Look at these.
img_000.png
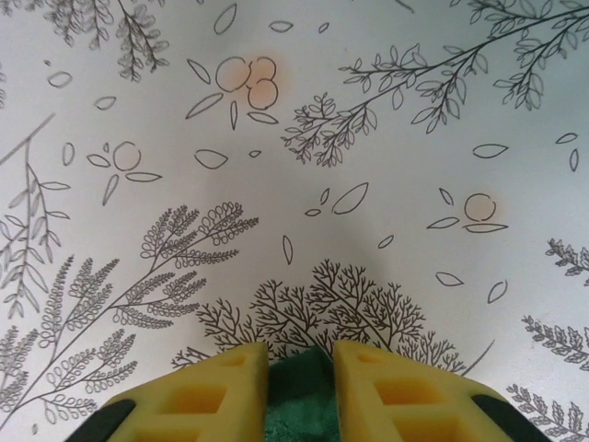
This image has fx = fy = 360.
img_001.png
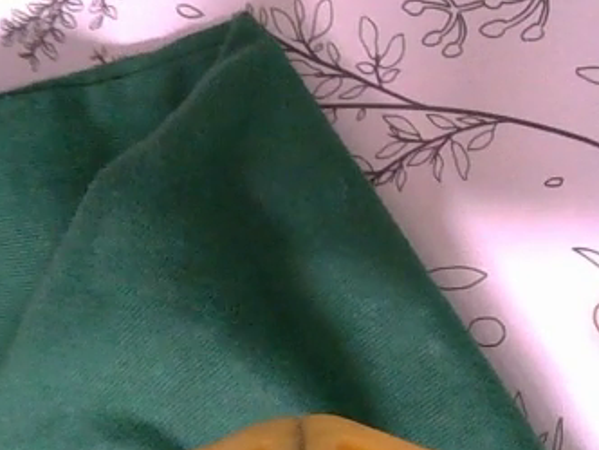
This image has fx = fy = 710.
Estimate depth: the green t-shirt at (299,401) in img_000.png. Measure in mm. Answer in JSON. {"estimate_mm": 95}
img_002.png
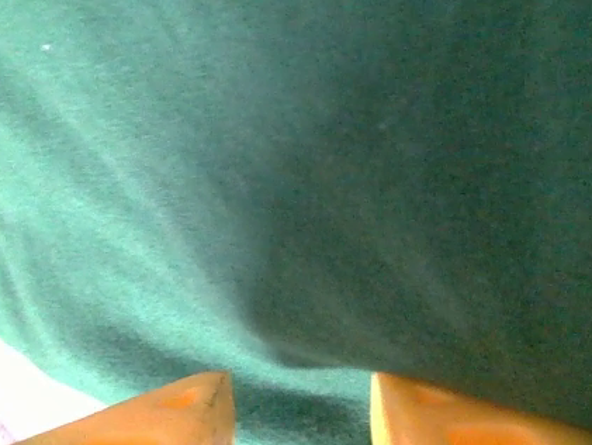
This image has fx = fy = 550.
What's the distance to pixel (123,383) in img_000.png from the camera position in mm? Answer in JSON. {"estimate_mm": 102}
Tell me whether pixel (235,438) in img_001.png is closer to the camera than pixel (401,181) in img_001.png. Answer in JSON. {"estimate": true}
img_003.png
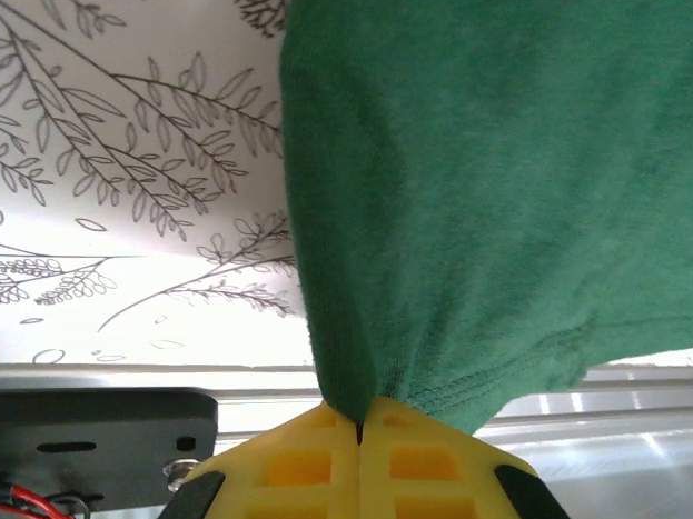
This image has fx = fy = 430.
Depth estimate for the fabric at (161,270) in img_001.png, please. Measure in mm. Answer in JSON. {"estimate_mm": 127}
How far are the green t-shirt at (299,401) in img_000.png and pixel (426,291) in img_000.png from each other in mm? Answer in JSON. {"estimate_mm": 44}
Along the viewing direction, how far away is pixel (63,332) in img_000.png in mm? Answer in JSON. {"estimate_mm": 103}
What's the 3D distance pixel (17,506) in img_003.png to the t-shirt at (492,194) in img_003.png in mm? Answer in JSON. {"estimate_mm": 192}
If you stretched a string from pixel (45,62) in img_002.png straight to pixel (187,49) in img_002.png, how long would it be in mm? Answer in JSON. {"estimate_mm": 53}
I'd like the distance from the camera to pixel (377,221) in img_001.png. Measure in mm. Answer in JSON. {"estimate_mm": 127}
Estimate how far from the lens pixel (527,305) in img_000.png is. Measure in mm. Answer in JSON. {"estimate_mm": 89}
